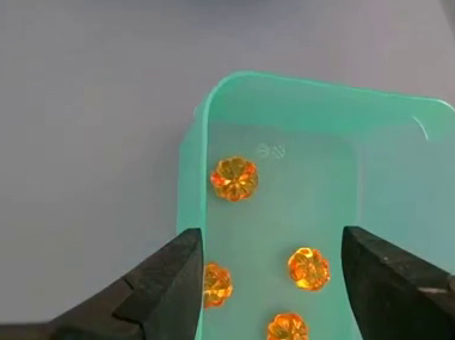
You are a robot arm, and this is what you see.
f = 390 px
**How much do the fingers need to go left or right to get in line with the teal bin @ (325, 187)?**
4.1 centimetres to the right

**Does the TCP fall short of the teal bin @ (325, 187) after 20 centimetres along its heading?**
No

